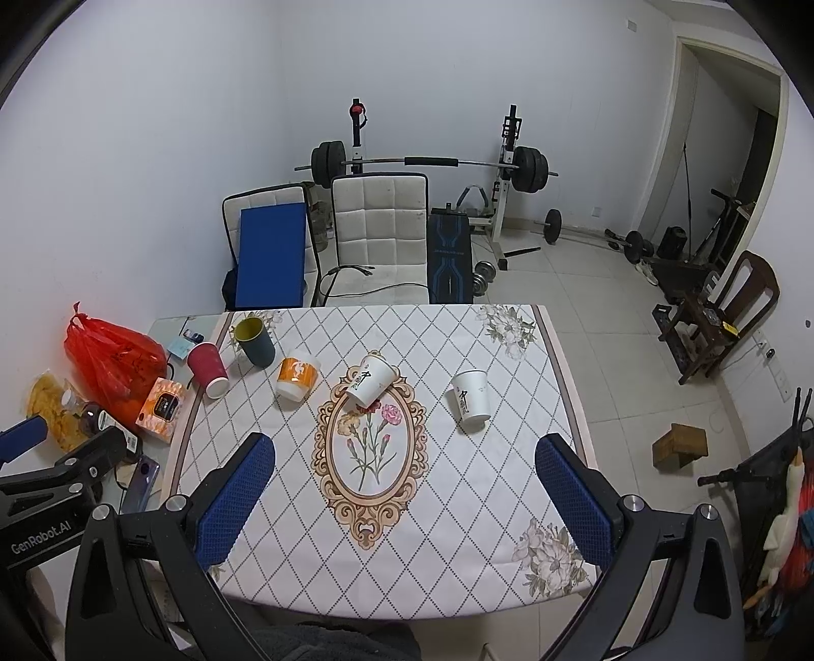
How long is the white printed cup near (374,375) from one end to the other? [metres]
Around 0.094 metres long.
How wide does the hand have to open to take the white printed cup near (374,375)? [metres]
I'd estimate 0.060 metres.
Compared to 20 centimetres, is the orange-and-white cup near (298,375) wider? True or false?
false
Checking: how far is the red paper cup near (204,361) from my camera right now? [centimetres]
I'd say 57.3 centimetres.
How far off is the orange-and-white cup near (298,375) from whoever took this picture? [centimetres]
Its depth is about 56.5 centimetres.
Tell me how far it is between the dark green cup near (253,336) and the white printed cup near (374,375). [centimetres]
approx 28.6 centimetres
